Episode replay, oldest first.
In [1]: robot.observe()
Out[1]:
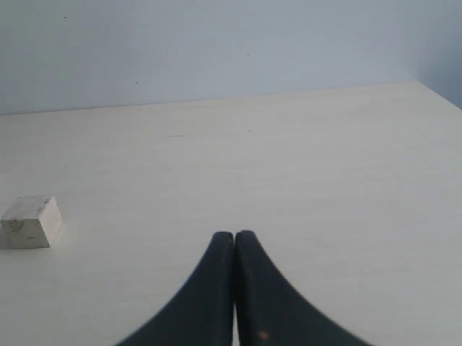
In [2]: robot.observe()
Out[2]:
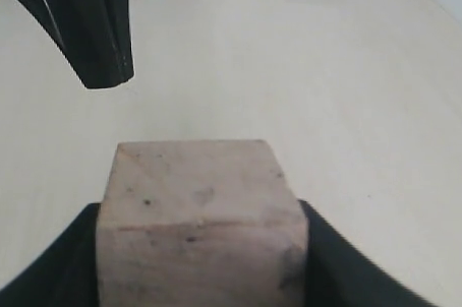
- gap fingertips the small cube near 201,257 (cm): 3.3
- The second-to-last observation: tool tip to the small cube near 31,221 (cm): 31.5
